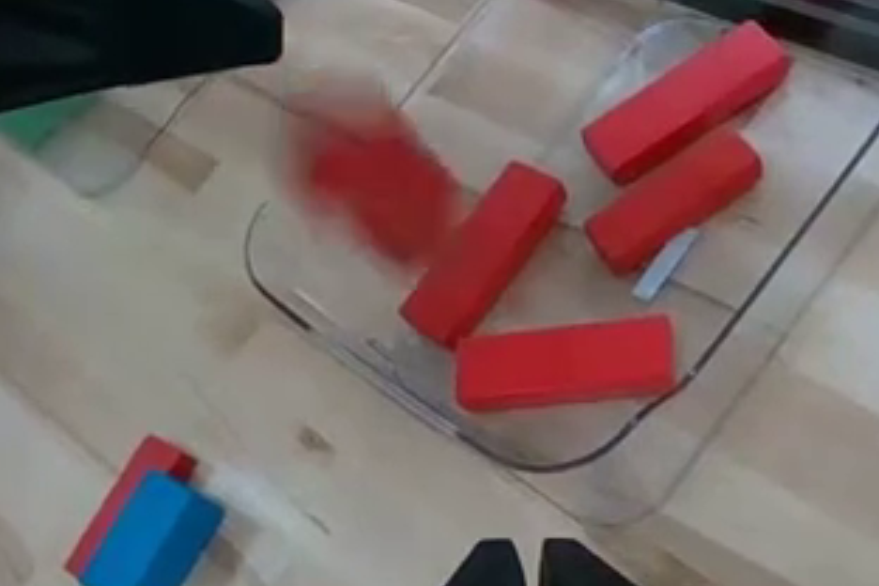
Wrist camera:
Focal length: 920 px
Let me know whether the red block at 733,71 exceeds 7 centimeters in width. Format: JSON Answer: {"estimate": false}
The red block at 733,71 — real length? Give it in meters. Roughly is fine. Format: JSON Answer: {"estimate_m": 0.09}
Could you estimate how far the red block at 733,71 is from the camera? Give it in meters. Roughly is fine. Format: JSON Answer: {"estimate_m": 0.40}
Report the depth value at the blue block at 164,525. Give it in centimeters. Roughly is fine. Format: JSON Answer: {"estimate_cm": 40}
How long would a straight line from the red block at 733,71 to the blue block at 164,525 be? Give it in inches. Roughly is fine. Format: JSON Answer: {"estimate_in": 13}
